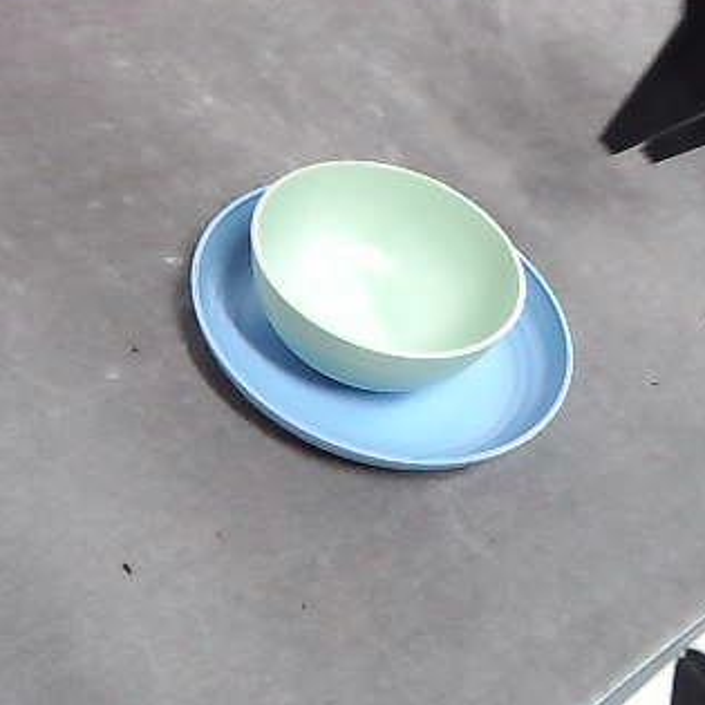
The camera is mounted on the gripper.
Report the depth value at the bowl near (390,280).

~546 millimetres

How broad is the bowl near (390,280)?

~136 millimetres

